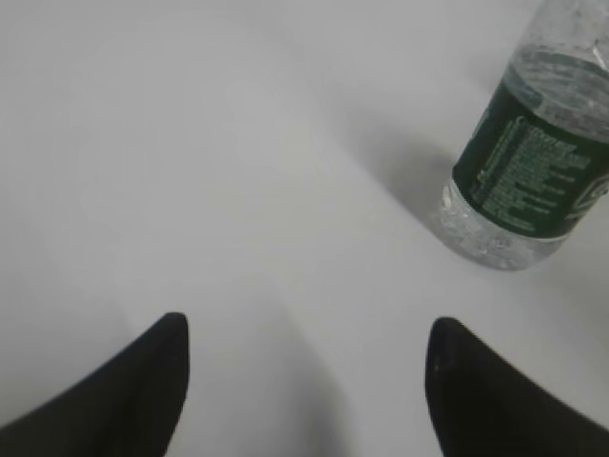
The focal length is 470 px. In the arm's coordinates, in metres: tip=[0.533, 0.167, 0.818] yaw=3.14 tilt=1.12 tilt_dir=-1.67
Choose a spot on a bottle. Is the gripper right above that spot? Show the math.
Bottle: pixel (528, 167)
Spot straight below the gripper: (295, 385)
Error right in the picture ≈ 0.070 m
Error up in the picture ≈ 0.063 m
Picture right, in the arm's axes = (cos(yaw), sin(yaw)) = (cos(3.14), sin(3.14)) = (-1.000, 0.002)
Picture up, in the arm's axes = (-sin(yaw), cos(yaw)) = (-0.002, -1.000)
Move = error right × picture right + error up × picture up = 0.070 × (-1.000, 0.002) + 0.063 × (-0.002, -1.000) = (-0.070, -0.063) m
Goal = tip + move = (0.533, 0.167) + (-0.070, -0.063) = (0.463, 0.104) m
Distance to move = √((-0.070)² + (-0.063)²) = 0.094 m
Lined up (within 0.02 m)? 0.094 ≥ 0.02, so no
